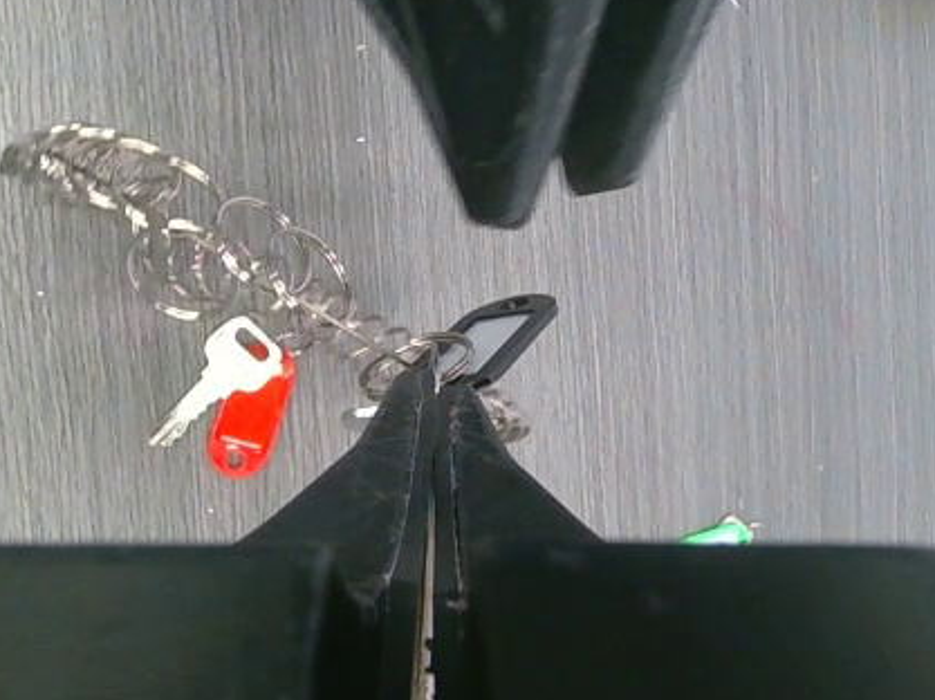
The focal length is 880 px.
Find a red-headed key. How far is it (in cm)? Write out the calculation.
Location: (250, 416)
Opposite edges: (222, 401), (281, 424)
Size in the image = √((281 − 222)² + (424 − 401)²) = 63 px
Real size ≈ 2.2 cm
Distance = focal length × real size / size in the image = 880 × 2.2 / 63 = 30.7 cm
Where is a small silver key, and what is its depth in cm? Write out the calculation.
Location: (245, 360)
Opposite edges: (163, 422), (265, 337)
Size in the image = √((265 − 163)² + (422 − 337)²) = 133 px
Real size ≈ 4.4 cm
Distance = focal length × real size / size in the image = 880 × 4.4 / 133 = 29.1 cm
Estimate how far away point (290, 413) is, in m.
0.316
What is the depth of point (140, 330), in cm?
28.9
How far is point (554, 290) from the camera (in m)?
0.374
